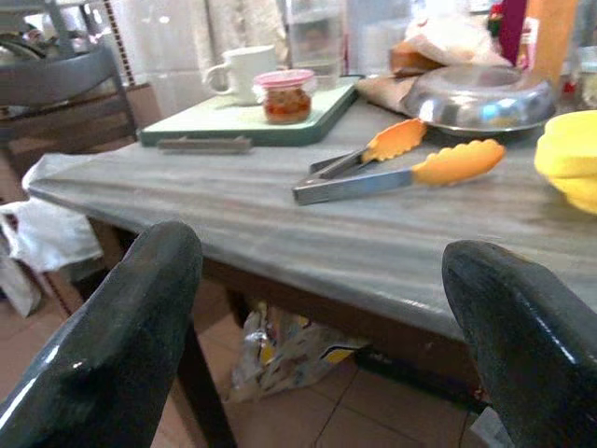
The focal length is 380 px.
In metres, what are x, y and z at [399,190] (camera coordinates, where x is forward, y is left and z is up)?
(0.337, -0.086, 0.029)

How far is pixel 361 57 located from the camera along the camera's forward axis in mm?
803

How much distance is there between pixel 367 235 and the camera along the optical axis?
0.932 feet

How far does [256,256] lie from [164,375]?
20.5cm

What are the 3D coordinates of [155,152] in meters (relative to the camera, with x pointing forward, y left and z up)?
(0.530, 0.206, 0.100)

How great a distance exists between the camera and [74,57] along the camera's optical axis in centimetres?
102.2

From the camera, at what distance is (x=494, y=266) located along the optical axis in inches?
3.19

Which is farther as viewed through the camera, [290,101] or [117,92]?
[117,92]

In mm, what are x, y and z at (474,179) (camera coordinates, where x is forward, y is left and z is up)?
(338, -153, 40)

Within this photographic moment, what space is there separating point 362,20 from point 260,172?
52.3cm

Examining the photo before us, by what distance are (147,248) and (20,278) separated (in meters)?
1.511

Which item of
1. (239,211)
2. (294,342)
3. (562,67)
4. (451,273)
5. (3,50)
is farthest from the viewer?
(3,50)

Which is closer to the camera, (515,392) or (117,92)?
(515,392)

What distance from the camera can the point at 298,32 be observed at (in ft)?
2.216

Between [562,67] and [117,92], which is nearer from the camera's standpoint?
[562,67]

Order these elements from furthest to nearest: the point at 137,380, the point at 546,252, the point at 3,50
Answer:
1. the point at 3,50
2. the point at 546,252
3. the point at 137,380

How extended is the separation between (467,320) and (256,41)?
0.977 m

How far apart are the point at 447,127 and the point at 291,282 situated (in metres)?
0.256

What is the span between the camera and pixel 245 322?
3.669ft

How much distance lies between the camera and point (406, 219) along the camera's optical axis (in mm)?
295

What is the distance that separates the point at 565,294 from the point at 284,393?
102.3cm

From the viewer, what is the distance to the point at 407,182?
0.330 m

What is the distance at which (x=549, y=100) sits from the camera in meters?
0.408
